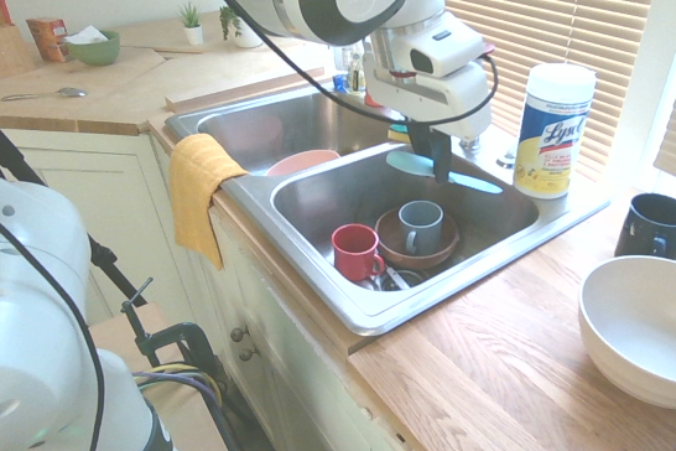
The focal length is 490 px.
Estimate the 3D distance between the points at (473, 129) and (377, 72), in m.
0.17
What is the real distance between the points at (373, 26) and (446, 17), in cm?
10.5
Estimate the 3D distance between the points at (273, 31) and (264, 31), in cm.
2.0
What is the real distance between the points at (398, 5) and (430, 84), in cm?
10.9
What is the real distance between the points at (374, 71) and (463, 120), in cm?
16.2
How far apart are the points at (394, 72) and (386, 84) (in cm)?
5.4
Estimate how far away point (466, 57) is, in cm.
47.5
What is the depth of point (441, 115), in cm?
53.9
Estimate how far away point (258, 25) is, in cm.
49.3
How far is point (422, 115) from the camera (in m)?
0.57
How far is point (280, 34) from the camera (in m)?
0.49
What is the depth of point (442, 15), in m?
0.49
